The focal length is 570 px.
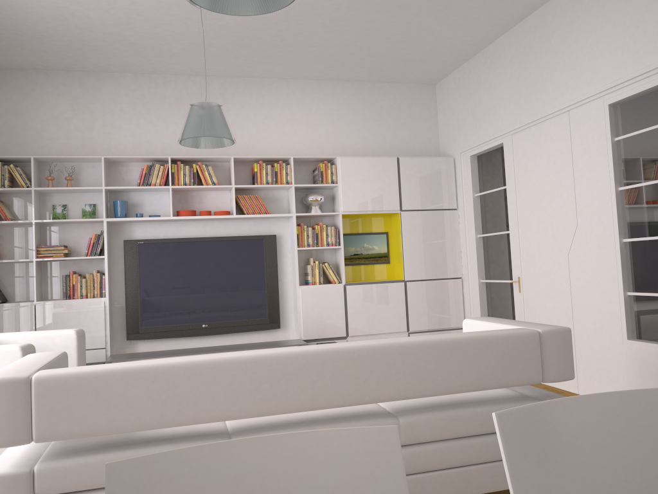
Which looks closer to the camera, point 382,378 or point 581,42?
point 382,378

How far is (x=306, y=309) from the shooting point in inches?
250

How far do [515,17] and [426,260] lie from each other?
9.14ft

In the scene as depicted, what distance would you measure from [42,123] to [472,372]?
5.45m

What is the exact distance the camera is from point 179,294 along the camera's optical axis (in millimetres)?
6226

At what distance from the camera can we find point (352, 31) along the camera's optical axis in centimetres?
559

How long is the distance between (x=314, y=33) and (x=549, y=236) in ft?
9.73

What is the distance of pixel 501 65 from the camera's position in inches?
233

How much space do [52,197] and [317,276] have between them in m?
2.96

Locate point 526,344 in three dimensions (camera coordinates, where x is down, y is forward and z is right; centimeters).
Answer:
(53, 274, 95)

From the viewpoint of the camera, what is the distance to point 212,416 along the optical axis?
2342mm

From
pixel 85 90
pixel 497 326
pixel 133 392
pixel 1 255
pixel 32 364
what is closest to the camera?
pixel 133 392

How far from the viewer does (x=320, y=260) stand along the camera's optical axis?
674cm

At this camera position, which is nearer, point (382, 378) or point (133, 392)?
point (133, 392)

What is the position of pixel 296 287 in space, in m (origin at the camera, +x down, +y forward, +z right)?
(0.59, 6.38, -0.36)

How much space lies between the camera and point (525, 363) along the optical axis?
273cm

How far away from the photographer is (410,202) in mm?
6764

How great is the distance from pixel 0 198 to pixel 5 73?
4.47 feet

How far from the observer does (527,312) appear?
5.62m

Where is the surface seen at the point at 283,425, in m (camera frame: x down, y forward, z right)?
(0.84, 2.50, -0.20)

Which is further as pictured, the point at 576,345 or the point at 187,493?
the point at 576,345

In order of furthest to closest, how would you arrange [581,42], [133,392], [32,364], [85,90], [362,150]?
[362,150] > [85,90] > [581,42] > [32,364] > [133,392]

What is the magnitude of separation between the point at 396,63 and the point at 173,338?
398 cm
